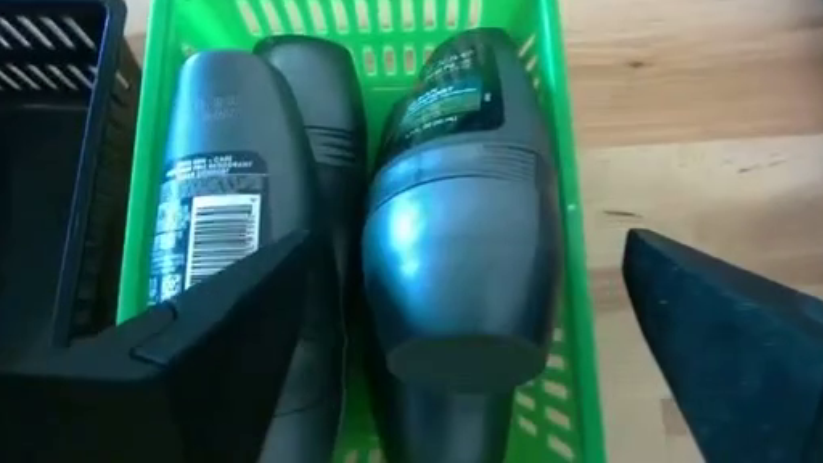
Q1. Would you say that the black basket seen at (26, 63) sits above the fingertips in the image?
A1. Yes.

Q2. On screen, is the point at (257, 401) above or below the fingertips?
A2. Below.

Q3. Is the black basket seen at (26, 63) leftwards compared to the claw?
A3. Yes.

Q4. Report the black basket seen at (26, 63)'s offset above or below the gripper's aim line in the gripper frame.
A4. 3 centimetres up.

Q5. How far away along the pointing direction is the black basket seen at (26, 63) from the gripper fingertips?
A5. 8 centimetres.

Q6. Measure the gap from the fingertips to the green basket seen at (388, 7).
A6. 9 centimetres.

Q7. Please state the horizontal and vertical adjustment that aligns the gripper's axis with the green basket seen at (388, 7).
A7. 2 centimetres to the left / 5 centimetres up.

